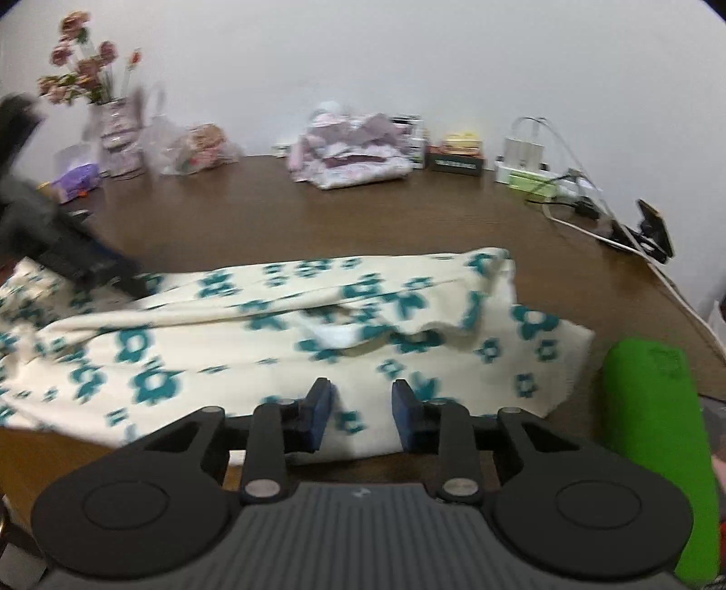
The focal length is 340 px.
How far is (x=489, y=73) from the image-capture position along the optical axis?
53.1 centimetres

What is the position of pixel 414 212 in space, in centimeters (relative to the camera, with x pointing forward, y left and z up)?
(39.0, -5.8, 11.6)

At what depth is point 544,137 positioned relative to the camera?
0.566m

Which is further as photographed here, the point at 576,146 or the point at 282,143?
the point at 282,143

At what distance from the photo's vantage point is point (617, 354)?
0.538ft

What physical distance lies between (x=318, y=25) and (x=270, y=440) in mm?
822

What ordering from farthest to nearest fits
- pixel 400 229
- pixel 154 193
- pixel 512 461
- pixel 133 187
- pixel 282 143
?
pixel 282 143 → pixel 133 187 → pixel 154 193 → pixel 400 229 → pixel 512 461

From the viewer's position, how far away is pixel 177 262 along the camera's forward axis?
28.8 cm

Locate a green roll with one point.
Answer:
[654,436]

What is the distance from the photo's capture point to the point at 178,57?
0.640 metres

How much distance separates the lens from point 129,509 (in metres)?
0.042

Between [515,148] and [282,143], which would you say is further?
[282,143]

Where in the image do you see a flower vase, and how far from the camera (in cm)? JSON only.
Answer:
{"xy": [114, 132], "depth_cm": 69.2}

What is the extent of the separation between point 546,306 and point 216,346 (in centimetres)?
23.6

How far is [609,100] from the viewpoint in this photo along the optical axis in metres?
0.464

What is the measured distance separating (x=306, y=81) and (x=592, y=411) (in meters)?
0.800

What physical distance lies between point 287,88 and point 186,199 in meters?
0.410

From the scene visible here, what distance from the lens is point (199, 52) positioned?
24.64 inches

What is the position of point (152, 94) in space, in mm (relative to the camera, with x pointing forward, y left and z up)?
(719, 655, 657)
